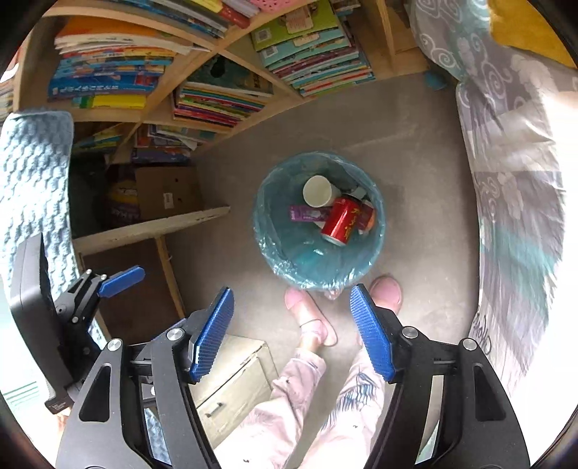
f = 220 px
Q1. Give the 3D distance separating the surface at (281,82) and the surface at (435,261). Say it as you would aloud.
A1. sixty-four centimetres

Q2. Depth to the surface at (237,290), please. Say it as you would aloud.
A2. eighty-eight centimetres

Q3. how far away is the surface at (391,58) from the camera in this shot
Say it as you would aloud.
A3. thirty-seven centimetres

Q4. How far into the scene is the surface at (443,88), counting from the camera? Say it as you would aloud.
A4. forty centimetres

